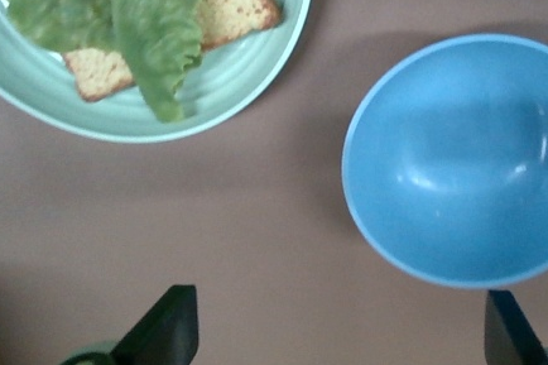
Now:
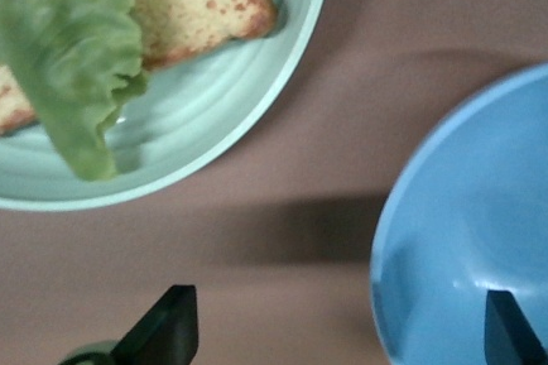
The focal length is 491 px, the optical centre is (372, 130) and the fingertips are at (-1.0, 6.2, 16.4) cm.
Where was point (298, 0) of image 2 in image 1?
[294, 4]
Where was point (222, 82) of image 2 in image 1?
[247, 57]
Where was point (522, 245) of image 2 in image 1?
[439, 154]
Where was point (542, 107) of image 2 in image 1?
[446, 66]
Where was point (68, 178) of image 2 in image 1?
[152, 121]
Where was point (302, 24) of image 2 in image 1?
[297, 18]
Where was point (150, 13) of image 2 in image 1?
[203, 16]
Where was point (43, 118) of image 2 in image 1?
[139, 83]
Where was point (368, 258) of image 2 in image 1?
[340, 164]
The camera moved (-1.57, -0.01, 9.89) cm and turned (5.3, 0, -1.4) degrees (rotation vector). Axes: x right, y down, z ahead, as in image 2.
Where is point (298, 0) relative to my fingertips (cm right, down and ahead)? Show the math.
Match in image 1: (294, 4)
Lens distortion: small
Corrected for the turn = (294, 4) rotated by (-5.3, 0, 1.4) degrees = (298, 50)
Parallax in y = 50 − 0 = 50 px
Pixels from centre = 50 − 130 = -80 px
Depth = (focal length × move down − pixels from centre × move ahead) ÷ parallax = (491 × (-0.01) − (-80) × 9.89) ÷ 50 = (-4.91 − (-791.2)) ÷ 50 = 786.29 ÷ 50 = 15.7 cm
Right of the camera = (x − centre x) × depth ÷ focal length = (298 − 372) × 15.7 ÷ 491 = -2.4 cm
Down from the camera = (y − centre y) × depth ÷ focal length = (0 − 130) × 15.7 ÷ 491 = -4.2 cm
From the fingertips = (right, down, depth) − fingertips = (-2.4, -4.2, 15.7) − (-1.0, 6.2, 16.4) = (-1.4, -10.4, -0.7) cm
Between the fingers? no
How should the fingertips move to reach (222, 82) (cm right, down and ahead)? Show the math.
Match in image 1: (247, 57)
Lens distortion: small
Corrected for the turn = (247, 57) rotated by (-5.3, 0, 1.4) degrees = (249, 100)
Parallax in x = 249 − 222 = 27 px
Pixels from centre = 249 − 372 = -123 px
Depth = (focal length × move right − pixels from centre × move ahead) ÷ parallax = (491 × (-1.57) − (-123) × 9.89) ÷ 27 = (-770.87 − (-1216.47)) ÷ 27 = 445.6 ÷ 27 = 16.5 cm
Right of the camera = (x − centre x) × depth ÷ focal length = (222 − 372) × 16.5 ÷ 491 = -5.0 cm
Down from the camera = (y − centre y) × depth ÷ focal length = (82 − 130) × 16.5 ÷ 491 = -1.6 cm
From the fingertips = (right, down, depth) − fingertips = (-5.0, -1.6, 16.5) − (-1.0, 6.2, 16.4) = (-4.0, -7.8, 0.1) cm
Between the fingers? no
